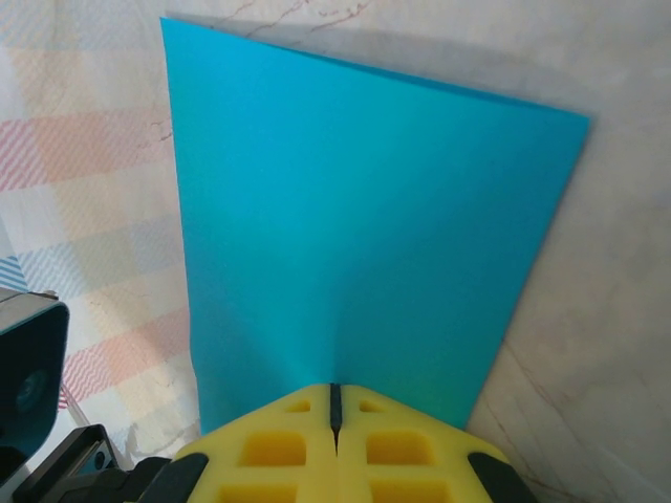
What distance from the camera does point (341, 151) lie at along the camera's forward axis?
71 mm

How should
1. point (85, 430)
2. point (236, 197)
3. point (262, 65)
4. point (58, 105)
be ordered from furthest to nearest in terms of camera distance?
point (58, 105) → point (85, 430) → point (236, 197) → point (262, 65)

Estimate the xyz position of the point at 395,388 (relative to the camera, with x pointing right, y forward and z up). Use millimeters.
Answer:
(13, 79, -26)

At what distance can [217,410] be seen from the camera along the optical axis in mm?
157

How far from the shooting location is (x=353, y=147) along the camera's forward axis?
0.07 m

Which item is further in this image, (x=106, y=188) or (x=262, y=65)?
(x=106, y=188)

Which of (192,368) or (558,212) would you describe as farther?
(192,368)

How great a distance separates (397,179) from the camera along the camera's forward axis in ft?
0.21

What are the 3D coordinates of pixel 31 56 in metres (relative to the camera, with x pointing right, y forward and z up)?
(-0.137, 0.188, 0.091)

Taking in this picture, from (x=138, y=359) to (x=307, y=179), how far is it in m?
0.19

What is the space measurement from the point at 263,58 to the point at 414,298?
5.2 centimetres

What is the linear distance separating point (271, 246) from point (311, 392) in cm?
3.3

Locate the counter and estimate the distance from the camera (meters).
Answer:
[587, 346], 0.052 meters

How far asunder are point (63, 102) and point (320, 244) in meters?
0.16

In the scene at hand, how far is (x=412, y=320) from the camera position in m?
0.07

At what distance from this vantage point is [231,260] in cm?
11.0

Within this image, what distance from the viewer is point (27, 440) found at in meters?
0.11

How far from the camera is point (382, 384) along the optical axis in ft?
0.27
